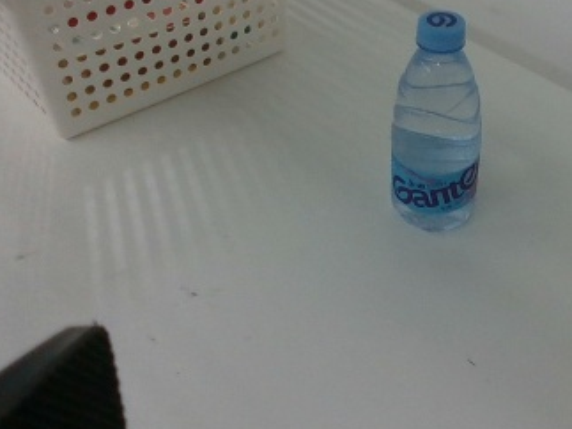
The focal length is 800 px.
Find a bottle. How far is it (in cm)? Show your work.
Location: (436, 116)
Endpoints: (394, 120), (480, 120)
Size in pixels = 480 - 394 = 86 px
True size ~ 6.0 cm
Distance = focal length * true size / size in pixels = 800 * 6.0 / 86 = 55.8 cm
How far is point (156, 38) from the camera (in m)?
0.681
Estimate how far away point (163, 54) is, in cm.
69.7
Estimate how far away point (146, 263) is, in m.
0.576
